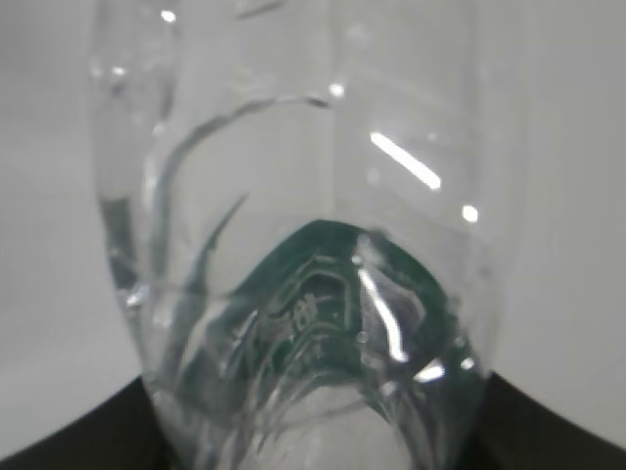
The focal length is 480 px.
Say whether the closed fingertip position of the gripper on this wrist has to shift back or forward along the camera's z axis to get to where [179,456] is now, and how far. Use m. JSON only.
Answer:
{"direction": "back", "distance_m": 0.049}

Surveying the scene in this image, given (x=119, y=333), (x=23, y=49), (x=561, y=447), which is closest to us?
(x=561, y=447)

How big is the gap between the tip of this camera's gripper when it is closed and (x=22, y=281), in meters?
0.178

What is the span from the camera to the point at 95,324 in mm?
286

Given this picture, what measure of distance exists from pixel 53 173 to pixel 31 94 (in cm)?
3.9

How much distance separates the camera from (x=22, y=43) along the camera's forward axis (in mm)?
209

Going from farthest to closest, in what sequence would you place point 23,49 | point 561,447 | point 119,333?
point 119,333 > point 23,49 > point 561,447

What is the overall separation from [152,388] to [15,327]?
0.190m

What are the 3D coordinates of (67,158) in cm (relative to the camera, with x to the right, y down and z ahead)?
(-12.5, -3.0, 24.5)

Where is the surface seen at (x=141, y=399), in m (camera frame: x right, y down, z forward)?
(-0.028, 0.029, 0.077)

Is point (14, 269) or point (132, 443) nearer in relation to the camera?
point (132, 443)

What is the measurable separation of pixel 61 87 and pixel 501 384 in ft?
0.768

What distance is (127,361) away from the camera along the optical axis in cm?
32.1

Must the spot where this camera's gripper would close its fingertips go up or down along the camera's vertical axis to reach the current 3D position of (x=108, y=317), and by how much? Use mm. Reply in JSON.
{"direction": "down", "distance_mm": 36}

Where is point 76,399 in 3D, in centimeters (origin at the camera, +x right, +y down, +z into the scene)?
(-13.8, 10.6, 28.1)

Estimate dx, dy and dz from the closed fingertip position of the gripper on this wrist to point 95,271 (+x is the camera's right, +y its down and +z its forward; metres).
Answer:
(-0.125, 0.006, 0.156)

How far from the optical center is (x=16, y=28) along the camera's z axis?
206 mm

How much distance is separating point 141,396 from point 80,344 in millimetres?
229

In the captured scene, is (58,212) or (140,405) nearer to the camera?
(140,405)

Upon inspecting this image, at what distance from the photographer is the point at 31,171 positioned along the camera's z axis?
22.6 cm

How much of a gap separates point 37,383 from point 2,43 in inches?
6.56

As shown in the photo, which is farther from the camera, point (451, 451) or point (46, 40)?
point (46, 40)

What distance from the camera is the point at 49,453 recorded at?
62 millimetres

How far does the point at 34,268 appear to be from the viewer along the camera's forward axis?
0.779 ft

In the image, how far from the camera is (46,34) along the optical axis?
0.722 feet

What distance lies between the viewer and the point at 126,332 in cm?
31.4
